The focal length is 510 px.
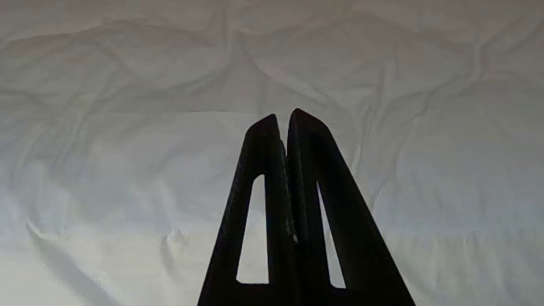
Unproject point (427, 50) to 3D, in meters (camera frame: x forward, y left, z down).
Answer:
(0.607, -0.183, -0.120)

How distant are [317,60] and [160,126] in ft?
0.67

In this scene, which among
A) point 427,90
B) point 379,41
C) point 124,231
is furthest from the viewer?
point 379,41

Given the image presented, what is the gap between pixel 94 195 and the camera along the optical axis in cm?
45.0

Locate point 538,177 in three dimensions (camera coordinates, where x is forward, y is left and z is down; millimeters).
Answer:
(475, -243, 22)

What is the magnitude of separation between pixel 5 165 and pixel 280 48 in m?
0.33

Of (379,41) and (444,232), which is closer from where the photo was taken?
(444,232)

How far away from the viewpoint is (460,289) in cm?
47.8

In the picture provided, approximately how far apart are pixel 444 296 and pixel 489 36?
13.02 inches

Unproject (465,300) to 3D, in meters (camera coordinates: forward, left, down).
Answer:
(0.484, -0.181, 0.138)

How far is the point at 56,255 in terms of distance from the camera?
450 mm

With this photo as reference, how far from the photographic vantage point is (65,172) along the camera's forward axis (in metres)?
0.46

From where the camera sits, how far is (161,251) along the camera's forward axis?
17.71 inches

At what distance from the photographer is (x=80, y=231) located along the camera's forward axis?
442 millimetres

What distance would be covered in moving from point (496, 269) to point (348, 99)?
0.704 ft

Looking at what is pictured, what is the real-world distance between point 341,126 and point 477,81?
0.17 meters

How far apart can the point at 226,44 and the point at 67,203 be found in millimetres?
273

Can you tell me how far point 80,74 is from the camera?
55.8 cm

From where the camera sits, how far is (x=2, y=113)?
1.657 ft

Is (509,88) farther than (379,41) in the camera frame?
No

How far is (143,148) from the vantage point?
0.48 m

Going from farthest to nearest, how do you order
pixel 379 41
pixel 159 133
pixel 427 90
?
pixel 379 41 → pixel 427 90 → pixel 159 133

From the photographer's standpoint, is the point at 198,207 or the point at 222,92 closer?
the point at 198,207
